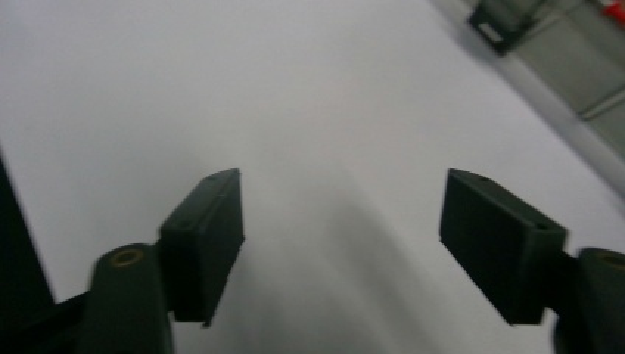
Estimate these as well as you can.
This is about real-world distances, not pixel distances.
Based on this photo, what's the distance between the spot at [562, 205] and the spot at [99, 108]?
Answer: Roughly 23.0 cm.
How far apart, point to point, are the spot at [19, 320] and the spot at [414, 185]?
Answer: My estimate is 18.8 cm.
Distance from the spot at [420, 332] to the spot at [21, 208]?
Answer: About 19.4 cm.
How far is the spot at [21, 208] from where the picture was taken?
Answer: 15.4 cm or so.
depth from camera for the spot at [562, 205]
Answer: That's 14.3 cm.
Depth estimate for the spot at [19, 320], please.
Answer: Estimated at 14.2 cm.
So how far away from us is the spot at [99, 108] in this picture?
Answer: Close to 16.6 cm.
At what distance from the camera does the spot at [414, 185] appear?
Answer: It's 14.8 cm away.
